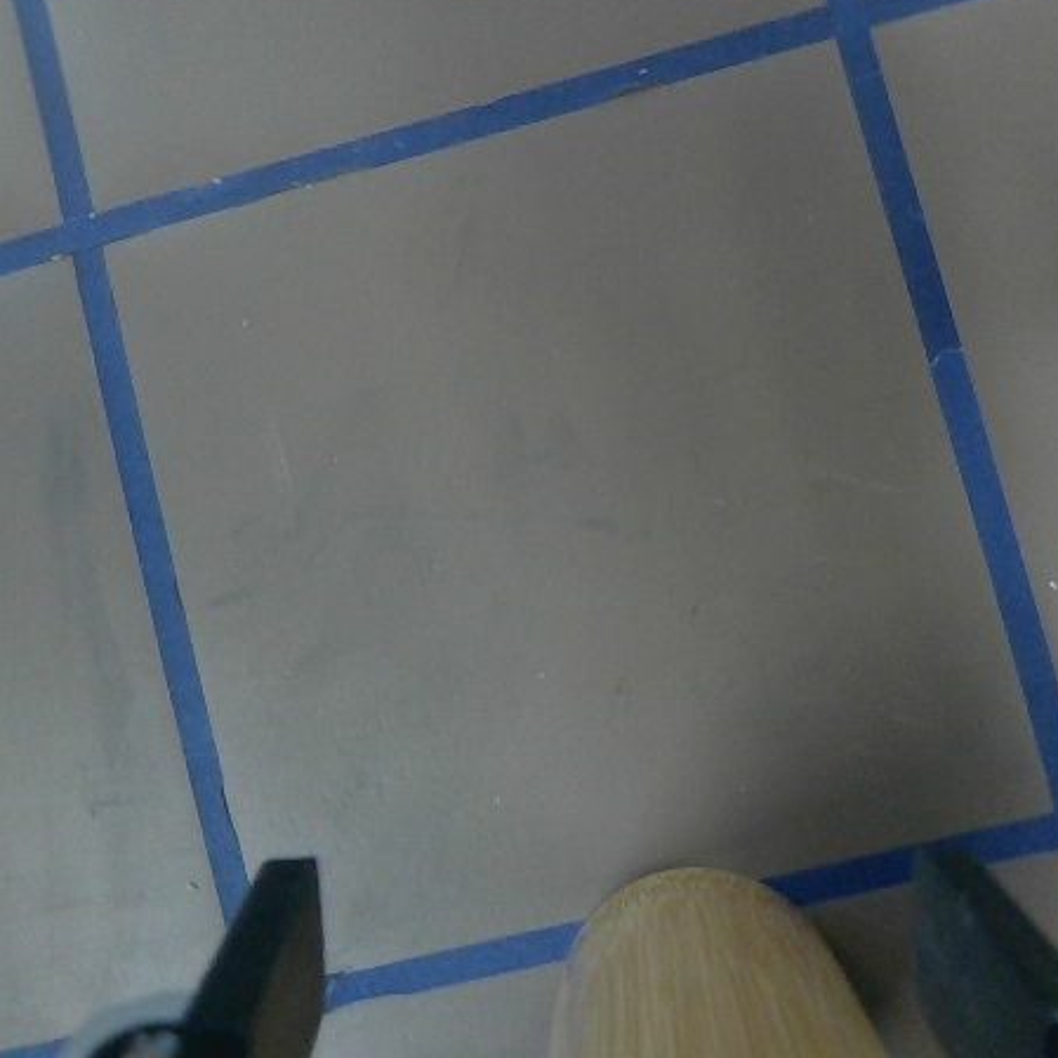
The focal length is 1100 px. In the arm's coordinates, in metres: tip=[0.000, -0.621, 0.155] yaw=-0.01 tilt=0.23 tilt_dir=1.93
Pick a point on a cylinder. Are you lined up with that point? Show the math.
Cylinder: at (717, 979)
Going straight down, the gripper lands at: (623, 750)
Offset right in the image ≈ 0.020 m
Offset up in the image ≈ -0.041 m
Image right, in the arm's axes = (cos(yaw), sin(yaw)) = (cos(-0.01), sin(-0.01)) = (1.000, -0.010)
Image up, in the arm's axes = (-sin(yaw), cos(yaw)) = (0.010, 1.000)
Move = offset right * image right + offset up * image up = 0.020 * (1.000, -0.010) + (-0.041) * (0.010, 1.000) = (0.020, -0.041) m
Goal = tip + move = (0.000, -0.621) + (0.020, -0.041) = (0.020, -0.662) m
Distance to move = sqrt(0.020^2 + (-0.041)^2) = 0.046 m
Lined up (within 0.02 m)? 0.046 >= 0.02, so no
